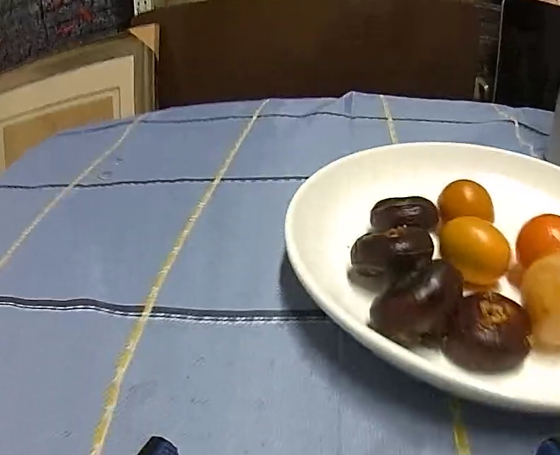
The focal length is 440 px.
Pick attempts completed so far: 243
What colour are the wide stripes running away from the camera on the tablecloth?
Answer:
Yellow.
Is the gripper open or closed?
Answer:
It is open.
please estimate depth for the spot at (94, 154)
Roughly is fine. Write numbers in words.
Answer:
Forty-eight centimetres.
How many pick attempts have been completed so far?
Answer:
So far, 243 pick attempts have been completed.
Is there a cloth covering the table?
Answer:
Yes, a cloth covers the table.
